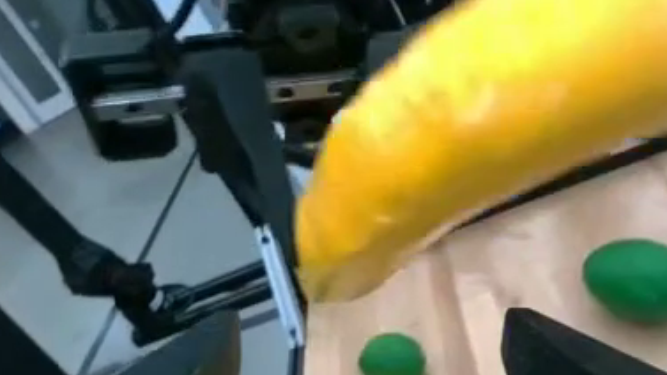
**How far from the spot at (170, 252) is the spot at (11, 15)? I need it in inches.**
About 124.7in.

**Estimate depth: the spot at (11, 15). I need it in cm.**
About 482.4cm.

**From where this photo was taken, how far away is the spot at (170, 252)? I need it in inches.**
About 117.1in.

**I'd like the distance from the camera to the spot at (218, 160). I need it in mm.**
About 223mm.

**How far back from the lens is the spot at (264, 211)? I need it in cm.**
About 19.1cm.

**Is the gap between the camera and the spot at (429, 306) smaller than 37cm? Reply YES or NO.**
NO.

